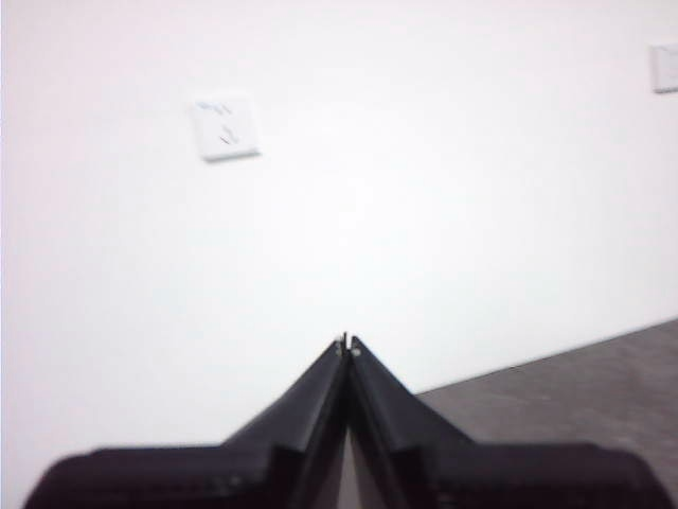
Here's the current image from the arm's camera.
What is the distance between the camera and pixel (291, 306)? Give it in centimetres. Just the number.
79.8
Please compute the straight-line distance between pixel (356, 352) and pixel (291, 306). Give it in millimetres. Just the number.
683
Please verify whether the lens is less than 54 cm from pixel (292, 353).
No
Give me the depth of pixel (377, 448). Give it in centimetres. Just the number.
8.5
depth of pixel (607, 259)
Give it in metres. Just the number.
0.940
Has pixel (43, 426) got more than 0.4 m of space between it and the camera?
Yes
